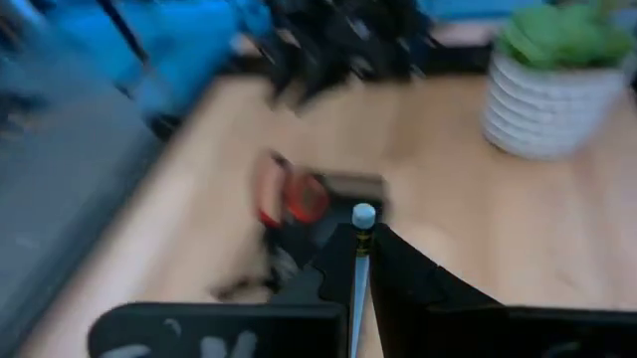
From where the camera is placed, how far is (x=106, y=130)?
7.028 ft

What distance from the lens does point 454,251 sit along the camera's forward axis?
0.366 m

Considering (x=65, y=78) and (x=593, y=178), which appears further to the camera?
(x=65, y=78)

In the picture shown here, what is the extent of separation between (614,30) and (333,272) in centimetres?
42.4

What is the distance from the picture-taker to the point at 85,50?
309.1 cm

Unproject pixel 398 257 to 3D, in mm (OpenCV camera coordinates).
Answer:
(18, 18, 76)

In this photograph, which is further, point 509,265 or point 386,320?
point 509,265

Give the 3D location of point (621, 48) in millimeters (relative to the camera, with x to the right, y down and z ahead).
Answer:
(303, -136, 323)

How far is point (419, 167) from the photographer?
0.450 m

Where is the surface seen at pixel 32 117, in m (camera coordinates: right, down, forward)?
(-2.218, -0.494, 2.446)

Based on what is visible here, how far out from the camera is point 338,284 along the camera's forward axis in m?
0.063

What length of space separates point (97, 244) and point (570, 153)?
26.15 inches

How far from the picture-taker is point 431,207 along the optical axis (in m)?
0.407

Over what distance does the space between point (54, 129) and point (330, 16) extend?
2.715 metres

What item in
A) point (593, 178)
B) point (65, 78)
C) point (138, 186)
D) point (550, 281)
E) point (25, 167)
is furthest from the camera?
point (65, 78)

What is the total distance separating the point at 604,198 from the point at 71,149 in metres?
2.614

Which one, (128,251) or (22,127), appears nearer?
(128,251)

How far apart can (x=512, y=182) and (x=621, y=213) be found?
11.2 centimetres

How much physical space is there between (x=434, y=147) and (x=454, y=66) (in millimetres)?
183

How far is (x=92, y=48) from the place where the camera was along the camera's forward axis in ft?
10.133

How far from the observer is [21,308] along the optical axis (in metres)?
0.392

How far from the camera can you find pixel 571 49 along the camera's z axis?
322 millimetres

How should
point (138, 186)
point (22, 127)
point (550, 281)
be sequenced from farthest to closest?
point (22, 127) → point (138, 186) → point (550, 281)
